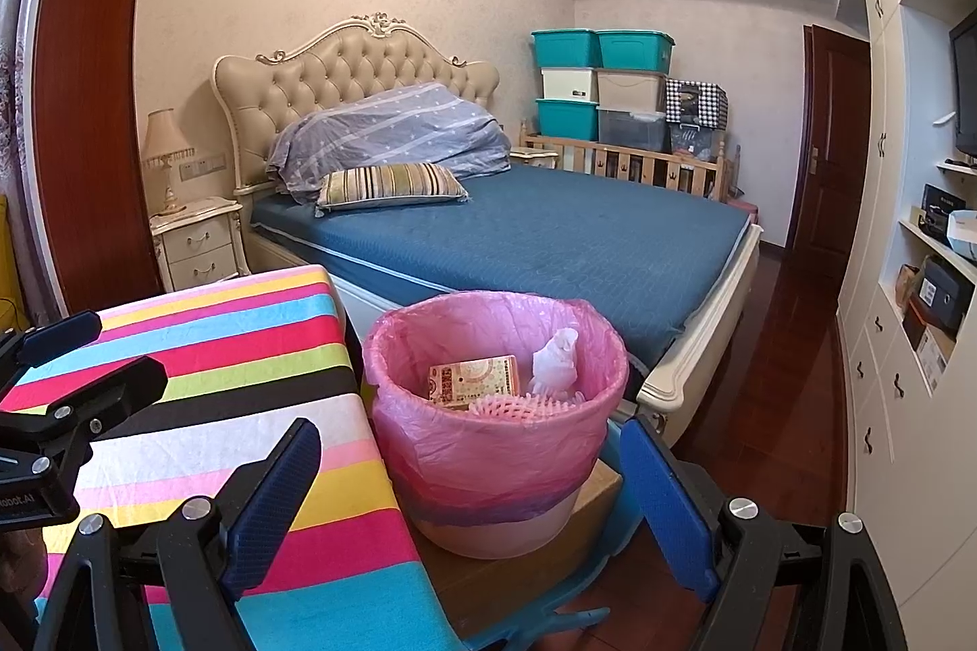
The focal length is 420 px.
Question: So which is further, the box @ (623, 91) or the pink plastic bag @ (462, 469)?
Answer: the box

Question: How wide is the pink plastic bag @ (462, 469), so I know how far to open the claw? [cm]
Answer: approx. 20.4 centimetres

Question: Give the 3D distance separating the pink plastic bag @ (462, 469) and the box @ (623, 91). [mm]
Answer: approx. 3313 millimetres

